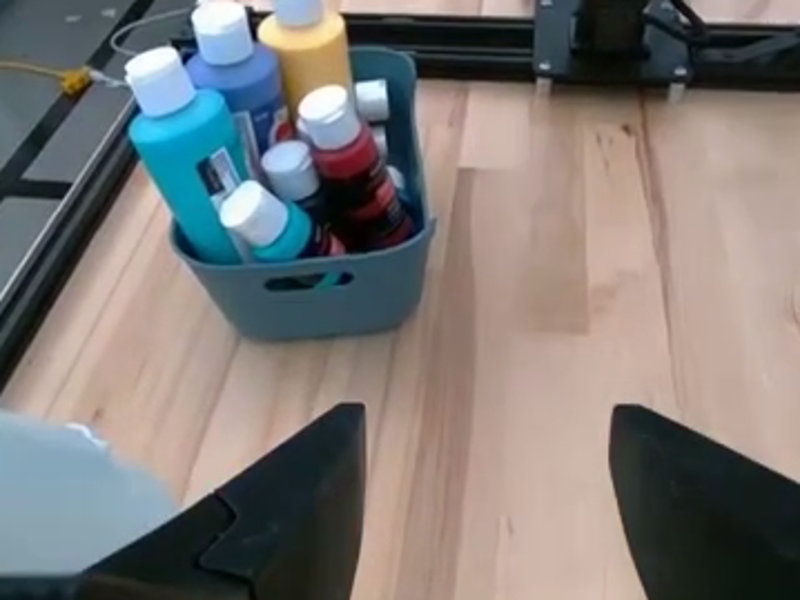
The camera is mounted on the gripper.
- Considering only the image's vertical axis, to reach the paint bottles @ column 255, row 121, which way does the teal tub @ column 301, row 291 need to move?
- Up
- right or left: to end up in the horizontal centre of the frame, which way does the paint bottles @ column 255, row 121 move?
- Right
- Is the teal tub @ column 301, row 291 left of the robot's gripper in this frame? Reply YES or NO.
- YES
